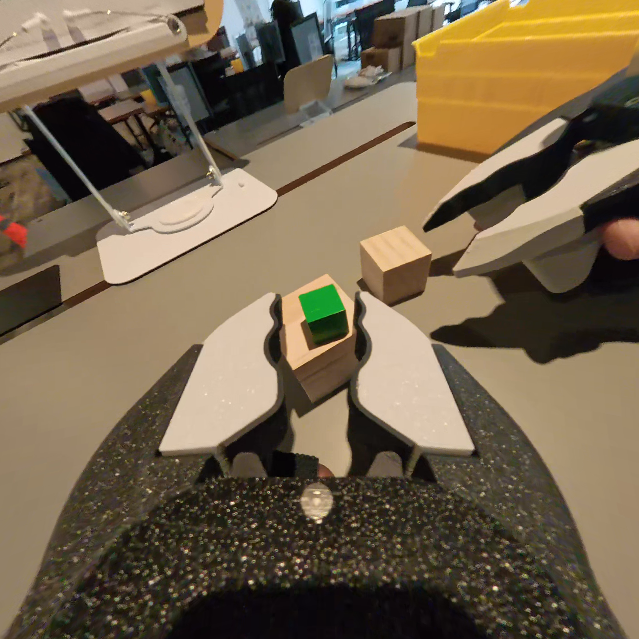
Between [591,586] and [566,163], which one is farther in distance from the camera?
[566,163]

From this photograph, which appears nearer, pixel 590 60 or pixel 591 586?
pixel 591 586

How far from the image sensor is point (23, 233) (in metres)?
2.401

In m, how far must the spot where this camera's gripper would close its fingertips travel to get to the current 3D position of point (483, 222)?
0.146

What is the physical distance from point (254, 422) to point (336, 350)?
3.32 inches

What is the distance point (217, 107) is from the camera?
2.125 metres

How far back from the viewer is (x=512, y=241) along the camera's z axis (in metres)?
0.132

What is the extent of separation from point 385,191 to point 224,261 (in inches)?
7.93

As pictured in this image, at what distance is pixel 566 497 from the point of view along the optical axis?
12.7 centimetres

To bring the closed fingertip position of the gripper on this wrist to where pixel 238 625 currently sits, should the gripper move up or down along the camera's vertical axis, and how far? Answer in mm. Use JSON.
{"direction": "down", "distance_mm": 52}

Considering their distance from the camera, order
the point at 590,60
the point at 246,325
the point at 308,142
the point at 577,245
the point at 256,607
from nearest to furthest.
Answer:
the point at 256,607 → the point at 246,325 → the point at 577,245 → the point at 590,60 → the point at 308,142

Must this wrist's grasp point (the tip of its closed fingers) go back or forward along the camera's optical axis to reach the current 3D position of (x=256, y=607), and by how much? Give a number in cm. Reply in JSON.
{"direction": "back", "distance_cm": 10.5}

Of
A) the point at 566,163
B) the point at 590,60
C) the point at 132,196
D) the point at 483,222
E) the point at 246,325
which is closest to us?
the point at 246,325

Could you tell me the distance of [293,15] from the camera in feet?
8.850

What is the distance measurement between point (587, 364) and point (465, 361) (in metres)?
0.067

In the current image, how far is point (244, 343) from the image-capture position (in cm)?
9.4

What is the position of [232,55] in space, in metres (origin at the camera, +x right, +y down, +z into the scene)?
(-1.123, -3.391, 3.446)

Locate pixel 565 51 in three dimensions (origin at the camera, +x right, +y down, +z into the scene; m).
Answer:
(0.208, -0.227, 0.227)

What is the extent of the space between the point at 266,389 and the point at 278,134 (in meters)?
1.974

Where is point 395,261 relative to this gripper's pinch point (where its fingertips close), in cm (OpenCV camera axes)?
(5.3, -3.1, 4.4)

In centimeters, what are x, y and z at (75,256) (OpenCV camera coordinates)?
(-32.1, -8.3, 35.2)

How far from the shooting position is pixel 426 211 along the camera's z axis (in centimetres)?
27.9

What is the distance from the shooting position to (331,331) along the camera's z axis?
0.457ft

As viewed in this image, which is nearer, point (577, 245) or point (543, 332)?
point (577, 245)

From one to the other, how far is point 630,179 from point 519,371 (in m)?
0.106

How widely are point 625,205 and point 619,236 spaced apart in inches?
0.76
